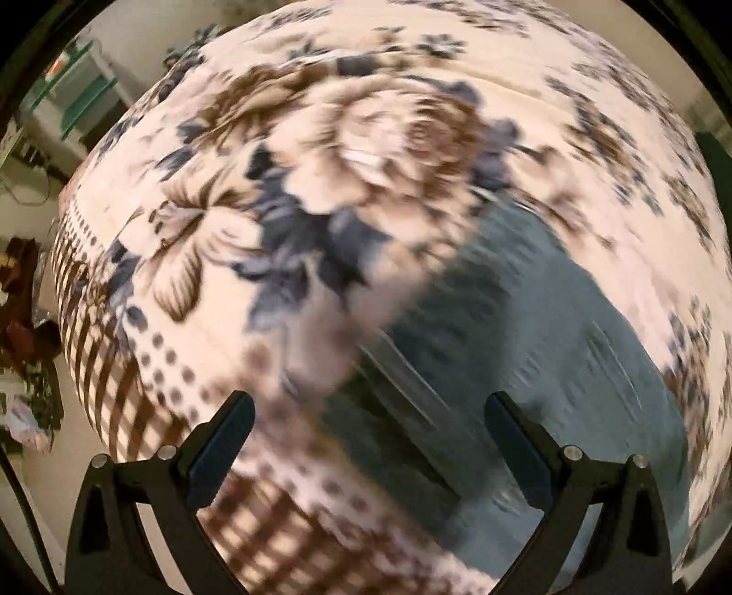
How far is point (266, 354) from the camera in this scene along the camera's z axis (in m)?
0.194

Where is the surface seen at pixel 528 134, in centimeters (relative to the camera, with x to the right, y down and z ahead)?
(18.8, -20.4, 24.1)

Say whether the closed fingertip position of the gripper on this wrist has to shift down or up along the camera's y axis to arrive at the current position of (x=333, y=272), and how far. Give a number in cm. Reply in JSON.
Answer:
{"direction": "up", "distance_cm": 6.2}

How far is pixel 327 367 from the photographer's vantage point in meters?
0.191

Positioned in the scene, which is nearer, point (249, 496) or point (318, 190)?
point (249, 496)

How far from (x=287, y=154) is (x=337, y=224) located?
9.6cm

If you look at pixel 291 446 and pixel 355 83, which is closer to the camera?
pixel 291 446

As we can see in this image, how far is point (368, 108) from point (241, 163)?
0.144 metres

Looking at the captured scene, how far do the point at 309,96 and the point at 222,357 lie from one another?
0.286 metres

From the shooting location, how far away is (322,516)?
0.164 meters

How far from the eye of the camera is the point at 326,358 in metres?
0.193

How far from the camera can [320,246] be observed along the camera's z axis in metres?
0.211

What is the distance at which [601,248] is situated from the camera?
0.214m

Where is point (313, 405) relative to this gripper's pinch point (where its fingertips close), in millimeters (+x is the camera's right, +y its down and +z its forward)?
(-38, 32, 54)

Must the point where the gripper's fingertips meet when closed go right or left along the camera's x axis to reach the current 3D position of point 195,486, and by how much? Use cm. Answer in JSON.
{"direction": "left", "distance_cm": 4.6}

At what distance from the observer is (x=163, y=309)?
7.80 inches

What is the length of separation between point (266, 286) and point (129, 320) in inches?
5.97

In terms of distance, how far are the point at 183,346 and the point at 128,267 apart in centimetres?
12.1

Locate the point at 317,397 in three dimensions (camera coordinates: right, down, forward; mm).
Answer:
(-35, 61, 186)

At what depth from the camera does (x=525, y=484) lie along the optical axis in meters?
0.067

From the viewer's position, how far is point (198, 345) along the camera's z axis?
0.636 ft

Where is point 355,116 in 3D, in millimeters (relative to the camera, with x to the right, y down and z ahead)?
(-12, -199, 242)

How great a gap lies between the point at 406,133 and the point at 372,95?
74 mm

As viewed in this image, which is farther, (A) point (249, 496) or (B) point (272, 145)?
(B) point (272, 145)

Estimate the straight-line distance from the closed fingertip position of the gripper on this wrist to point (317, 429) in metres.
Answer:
0.077
